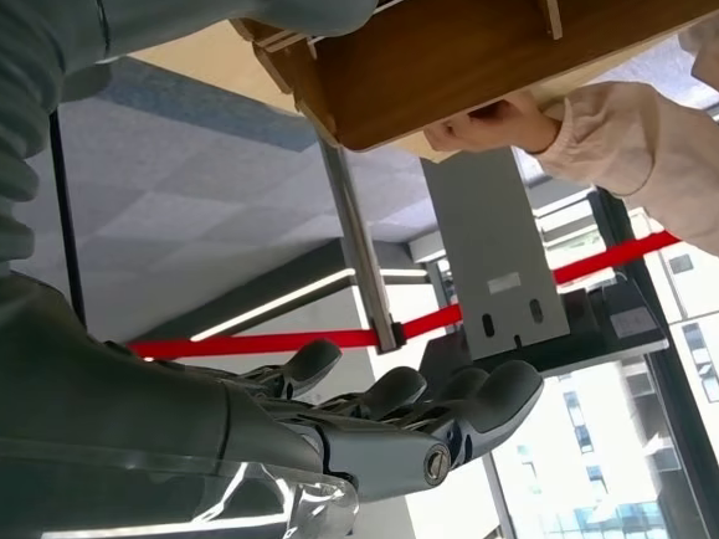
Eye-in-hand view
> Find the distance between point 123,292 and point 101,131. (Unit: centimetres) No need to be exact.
About 181 centimetres.
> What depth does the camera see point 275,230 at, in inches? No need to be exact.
About 115 inches.
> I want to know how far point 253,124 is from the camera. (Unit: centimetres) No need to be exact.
About 188 centimetres.
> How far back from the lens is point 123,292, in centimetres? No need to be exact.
About 332 centimetres.
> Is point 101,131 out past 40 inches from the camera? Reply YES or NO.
YES.
